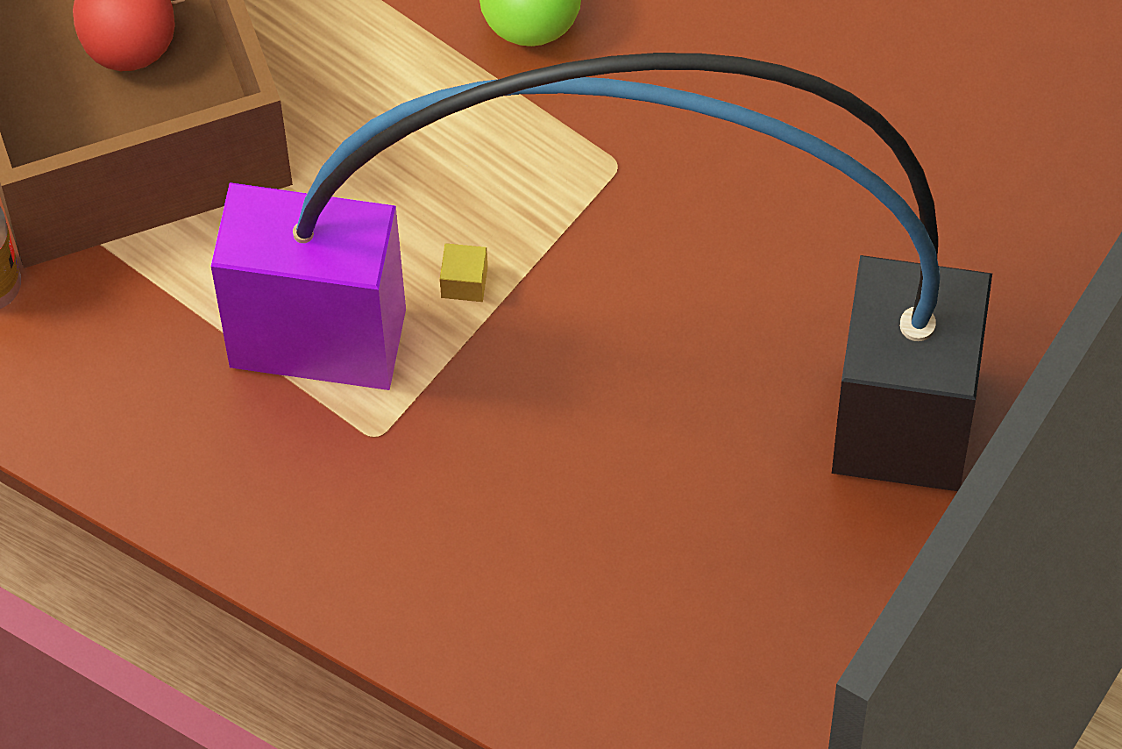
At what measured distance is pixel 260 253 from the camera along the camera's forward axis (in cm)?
278.3

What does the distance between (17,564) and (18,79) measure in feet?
2.086

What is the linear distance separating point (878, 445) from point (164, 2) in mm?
609

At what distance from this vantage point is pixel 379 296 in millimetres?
2780

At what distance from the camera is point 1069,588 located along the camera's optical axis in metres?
2.888

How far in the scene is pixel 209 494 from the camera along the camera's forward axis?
287.7 centimetres

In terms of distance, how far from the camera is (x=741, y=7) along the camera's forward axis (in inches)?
119.95

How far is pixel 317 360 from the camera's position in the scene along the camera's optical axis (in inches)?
113.52

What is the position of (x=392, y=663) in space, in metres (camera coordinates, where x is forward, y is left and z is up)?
(2.820, 0.114, -0.195)

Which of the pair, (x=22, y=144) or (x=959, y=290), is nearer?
(x=959, y=290)

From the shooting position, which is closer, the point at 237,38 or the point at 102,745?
the point at 102,745

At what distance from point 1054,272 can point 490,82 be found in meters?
0.555

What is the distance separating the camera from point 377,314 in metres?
2.804

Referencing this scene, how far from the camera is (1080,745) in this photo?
3446 mm

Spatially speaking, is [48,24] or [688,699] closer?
[688,699]

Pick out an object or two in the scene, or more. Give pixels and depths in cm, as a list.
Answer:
- block [464,272]: 291.6 cm

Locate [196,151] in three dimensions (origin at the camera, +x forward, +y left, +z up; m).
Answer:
(2.897, 0.253, 0.155)

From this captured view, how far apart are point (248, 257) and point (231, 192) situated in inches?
2.01
